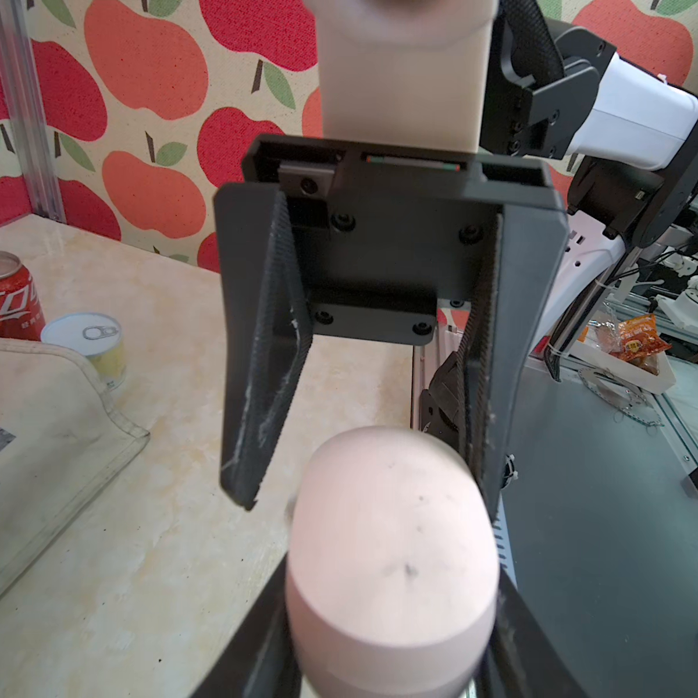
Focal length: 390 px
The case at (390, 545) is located 3.0 centimetres from the end effector's fingertips.
